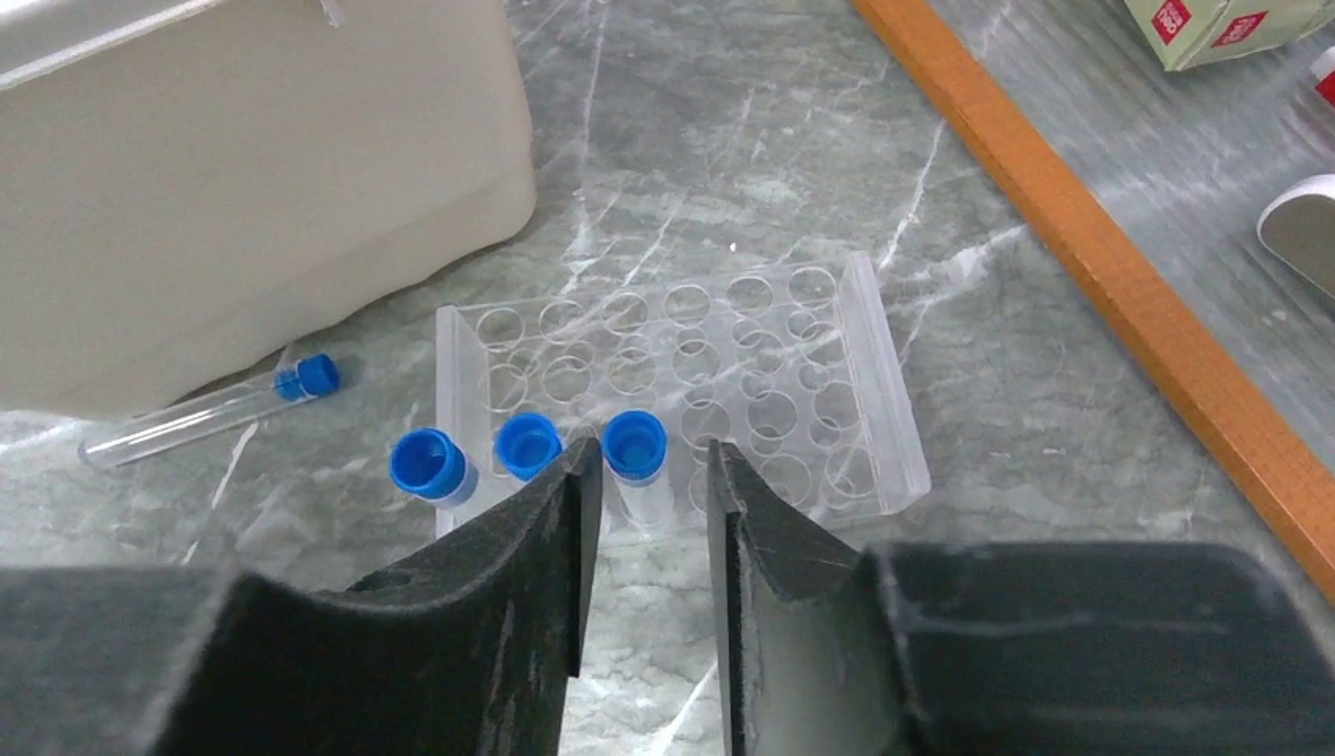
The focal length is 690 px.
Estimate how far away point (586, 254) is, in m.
0.252
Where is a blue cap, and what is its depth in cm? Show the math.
Pixel: (526, 440)
Edges: (503, 464), (550, 423)
Apparent size = √((550 - 503)² + (464 - 423)²) = 62 px
Real size ≈ 1.2 cm
Depth = focal length · real size / apparent size = 690 · 1.2 / 62 = 13.4 cm
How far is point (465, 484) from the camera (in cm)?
14.1
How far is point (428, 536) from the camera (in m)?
0.216
